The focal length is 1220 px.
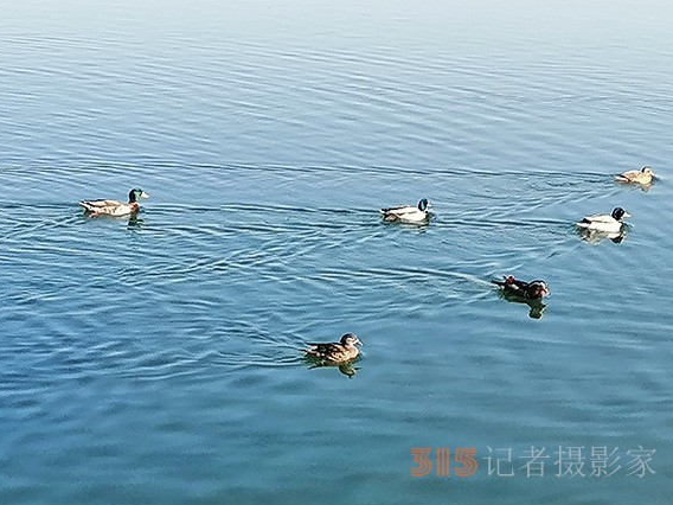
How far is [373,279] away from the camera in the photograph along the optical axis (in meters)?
23.5

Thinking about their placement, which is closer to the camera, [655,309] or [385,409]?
[385,409]

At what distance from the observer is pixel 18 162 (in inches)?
1196

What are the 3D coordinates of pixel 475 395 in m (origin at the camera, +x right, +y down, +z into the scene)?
(2.18, 2.23, 19.05)

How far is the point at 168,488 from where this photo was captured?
16000mm

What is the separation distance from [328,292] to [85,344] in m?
4.89

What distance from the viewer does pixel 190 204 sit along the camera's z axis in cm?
2754

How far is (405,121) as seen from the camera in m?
36.1

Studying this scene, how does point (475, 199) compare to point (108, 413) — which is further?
point (475, 199)

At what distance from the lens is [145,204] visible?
27.7 metres

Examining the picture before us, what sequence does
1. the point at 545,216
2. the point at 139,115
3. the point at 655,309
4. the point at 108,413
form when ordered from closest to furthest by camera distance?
the point at 108,413, the point at 655,309, the point at 545,216, the point at 139,115

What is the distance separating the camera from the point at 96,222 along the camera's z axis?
2623cm

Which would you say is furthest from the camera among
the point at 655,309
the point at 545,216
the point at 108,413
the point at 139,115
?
the point at 139,115

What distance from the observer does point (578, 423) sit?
18250mm

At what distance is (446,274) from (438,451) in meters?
7.04

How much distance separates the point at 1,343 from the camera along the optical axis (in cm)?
1996

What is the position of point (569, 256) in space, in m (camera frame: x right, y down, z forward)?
(4.83, 0.09, 25.28)

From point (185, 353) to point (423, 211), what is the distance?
8.53 meters

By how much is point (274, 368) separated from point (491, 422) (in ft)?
12.1

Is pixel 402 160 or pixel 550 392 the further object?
pixel 402 160

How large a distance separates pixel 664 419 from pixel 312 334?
19.8ft

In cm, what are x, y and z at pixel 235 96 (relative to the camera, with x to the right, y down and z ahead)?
(-325, -500, 3899)

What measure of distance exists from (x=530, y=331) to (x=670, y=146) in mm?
14762
